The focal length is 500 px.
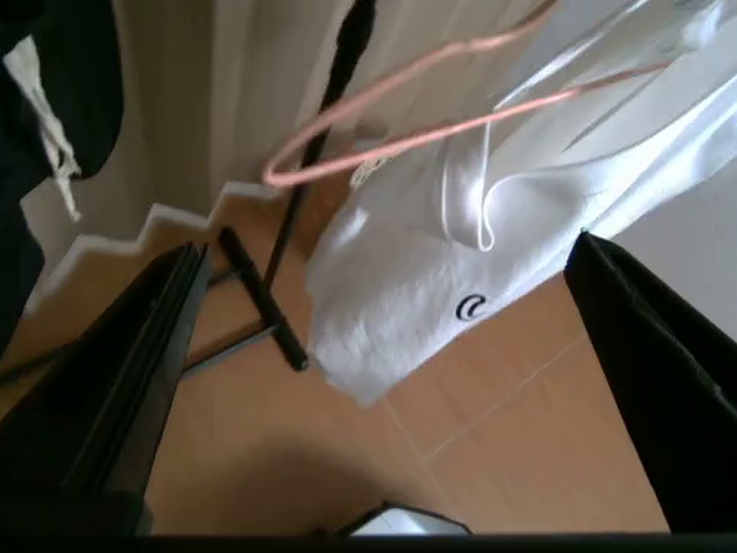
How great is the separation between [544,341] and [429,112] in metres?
0.701

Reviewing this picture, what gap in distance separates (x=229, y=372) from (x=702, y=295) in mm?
1170

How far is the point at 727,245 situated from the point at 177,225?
4.248ft

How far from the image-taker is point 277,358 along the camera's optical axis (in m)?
1.147

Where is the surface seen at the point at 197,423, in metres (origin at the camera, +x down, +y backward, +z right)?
(0.312, -1.037, -0.365)

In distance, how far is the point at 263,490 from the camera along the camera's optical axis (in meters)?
1.018

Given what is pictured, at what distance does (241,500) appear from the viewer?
3.271 ft

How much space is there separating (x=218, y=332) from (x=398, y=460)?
0.501 meters

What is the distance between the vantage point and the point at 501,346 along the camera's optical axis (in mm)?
1323

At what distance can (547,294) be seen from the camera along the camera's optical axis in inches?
57.02

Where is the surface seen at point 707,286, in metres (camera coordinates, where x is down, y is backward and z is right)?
(0.025, -1.238, 0.831)

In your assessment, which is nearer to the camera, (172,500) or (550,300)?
(172,500)

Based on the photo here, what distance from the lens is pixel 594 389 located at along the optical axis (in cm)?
134.2

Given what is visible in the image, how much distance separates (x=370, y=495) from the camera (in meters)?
1.072

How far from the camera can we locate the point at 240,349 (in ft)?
3.643

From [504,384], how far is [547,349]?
177 millimetres

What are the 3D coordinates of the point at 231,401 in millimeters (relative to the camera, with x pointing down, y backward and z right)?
(274, -1075, -303)

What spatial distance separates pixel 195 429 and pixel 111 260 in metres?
0.431

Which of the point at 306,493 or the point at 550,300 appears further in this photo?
the point at 550,300

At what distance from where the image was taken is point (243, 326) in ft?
3.769
